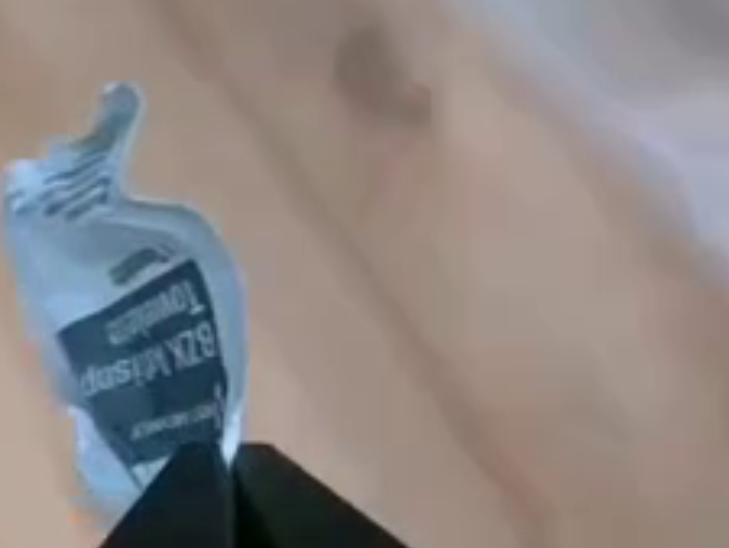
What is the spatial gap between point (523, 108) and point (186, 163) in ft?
0.268

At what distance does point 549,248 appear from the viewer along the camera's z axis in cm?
21.5

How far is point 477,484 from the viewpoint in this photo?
20.8 centimetres

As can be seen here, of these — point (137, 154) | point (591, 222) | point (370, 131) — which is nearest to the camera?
point (591, 222)

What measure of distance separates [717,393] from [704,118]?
0.167 feet

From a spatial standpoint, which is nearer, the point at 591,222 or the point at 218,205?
the point at 591,222

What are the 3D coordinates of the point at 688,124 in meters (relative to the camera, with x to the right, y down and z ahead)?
(0.058, -0.027, 0.210)

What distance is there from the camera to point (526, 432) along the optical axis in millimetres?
207

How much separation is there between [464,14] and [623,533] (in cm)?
11.1

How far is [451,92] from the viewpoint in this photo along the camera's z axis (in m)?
0.232

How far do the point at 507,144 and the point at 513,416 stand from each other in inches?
2.18

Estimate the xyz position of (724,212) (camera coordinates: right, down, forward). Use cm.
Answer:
(6.2, -1.1, 20.3)

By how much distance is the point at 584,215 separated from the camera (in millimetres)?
213

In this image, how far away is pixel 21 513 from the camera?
0.814 feet

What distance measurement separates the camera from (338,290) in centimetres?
23.0

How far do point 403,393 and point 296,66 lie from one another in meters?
0.083

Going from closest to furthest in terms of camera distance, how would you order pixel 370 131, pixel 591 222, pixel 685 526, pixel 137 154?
pixel 685 526 < pixel 591 222 < pixel 370 131 < pixel 137 154

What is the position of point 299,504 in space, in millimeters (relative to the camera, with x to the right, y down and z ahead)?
(-6, 19, 89)

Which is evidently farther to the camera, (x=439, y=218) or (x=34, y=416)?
(x=34, y=416)

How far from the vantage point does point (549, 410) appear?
8.13 inches

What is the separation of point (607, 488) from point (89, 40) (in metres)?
0.177

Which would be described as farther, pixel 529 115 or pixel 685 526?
pixel 529 115

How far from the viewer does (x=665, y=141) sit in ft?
0.691
